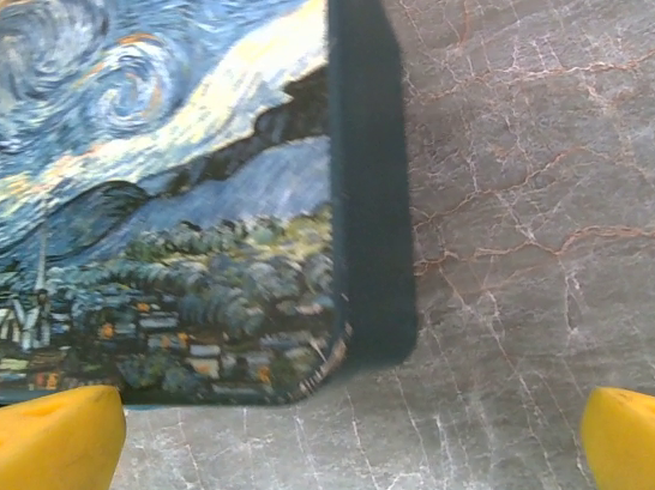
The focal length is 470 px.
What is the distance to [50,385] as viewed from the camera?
4.12 inches

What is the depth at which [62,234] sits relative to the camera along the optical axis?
4.33 inches

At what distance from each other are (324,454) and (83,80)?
12.9cm

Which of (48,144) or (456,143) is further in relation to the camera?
(456,143)

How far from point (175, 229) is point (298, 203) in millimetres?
28

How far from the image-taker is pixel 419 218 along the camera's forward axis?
15.6 cm

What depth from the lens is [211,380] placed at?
9.0cm

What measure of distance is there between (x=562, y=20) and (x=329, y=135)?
11.3cm

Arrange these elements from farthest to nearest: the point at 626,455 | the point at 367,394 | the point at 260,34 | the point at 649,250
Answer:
the point at 367,394
the point at 649,250
the point at 260,34
the point at 626,455

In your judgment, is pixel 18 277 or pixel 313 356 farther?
pixel 18 277

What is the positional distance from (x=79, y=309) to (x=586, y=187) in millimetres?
140

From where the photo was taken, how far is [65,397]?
88 mm

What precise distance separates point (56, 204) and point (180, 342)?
49 millimetres

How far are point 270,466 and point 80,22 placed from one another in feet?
0.47

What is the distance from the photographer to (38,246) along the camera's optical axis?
0.368 ft

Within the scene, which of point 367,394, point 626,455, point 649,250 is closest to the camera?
point 626,455

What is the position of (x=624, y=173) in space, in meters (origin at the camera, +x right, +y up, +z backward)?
(0.089, 0.022, -0.135)

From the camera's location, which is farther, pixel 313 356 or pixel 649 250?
pixel 649 250

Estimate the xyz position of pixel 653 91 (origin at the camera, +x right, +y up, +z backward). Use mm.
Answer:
(99, 47, -136)

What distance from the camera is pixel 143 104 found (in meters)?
0.11

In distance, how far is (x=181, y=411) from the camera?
0.18m

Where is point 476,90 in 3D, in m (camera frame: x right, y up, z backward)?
(0.051, 0.053, -0.157)

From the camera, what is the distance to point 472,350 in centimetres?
14.2
